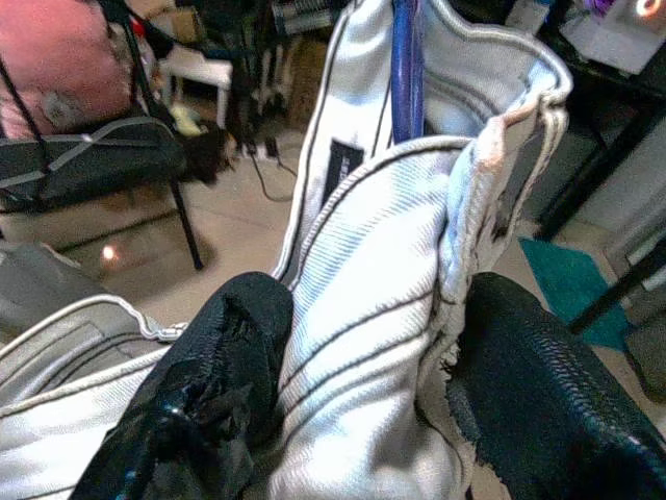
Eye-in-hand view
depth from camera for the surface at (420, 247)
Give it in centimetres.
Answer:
About 7.3 cm.
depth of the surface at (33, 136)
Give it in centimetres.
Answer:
About 86.9 cm.
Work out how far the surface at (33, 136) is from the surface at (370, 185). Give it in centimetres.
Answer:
About 103.5 cm.
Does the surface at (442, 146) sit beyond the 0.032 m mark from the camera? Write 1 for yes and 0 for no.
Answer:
1
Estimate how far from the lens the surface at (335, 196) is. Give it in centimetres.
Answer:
About 7.9 cm.
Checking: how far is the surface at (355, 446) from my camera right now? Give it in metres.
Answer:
About 0.073 m.
